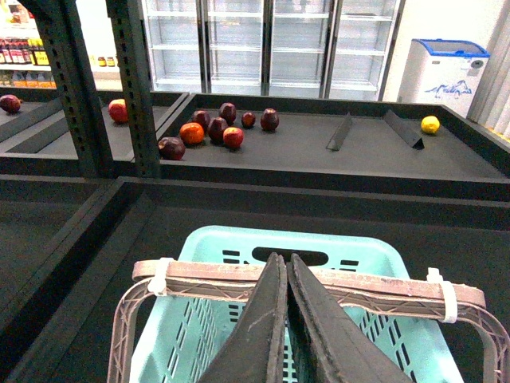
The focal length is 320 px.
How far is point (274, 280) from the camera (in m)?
0.083
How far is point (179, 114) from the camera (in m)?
1.263
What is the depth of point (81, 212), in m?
0.679
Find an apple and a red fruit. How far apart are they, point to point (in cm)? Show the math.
Apple: at (170, 147), depth ≈ 101.1 cm
Red fruit: at (233, 136), depth ≈ 114.1 cm
Difference across the image ≈ 19.8 cm
Depth difference = 114.1 - 101.1 = 13.0 cm
Straight-line distance = sqrt(difference across the image^2 + depth difference^2) = sqrt(19.8^2 + 13.0^2) = 23.7 cm
